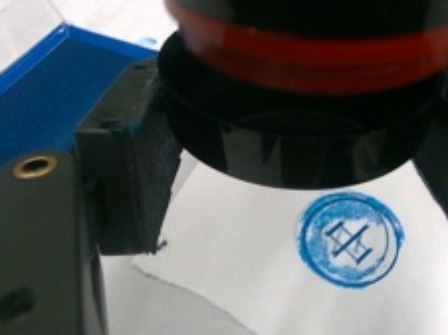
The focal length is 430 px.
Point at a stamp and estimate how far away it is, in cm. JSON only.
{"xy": [349, 226], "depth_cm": 18.5}
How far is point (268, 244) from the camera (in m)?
0.181
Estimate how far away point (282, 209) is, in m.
0.192
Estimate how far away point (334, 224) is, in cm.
18.6
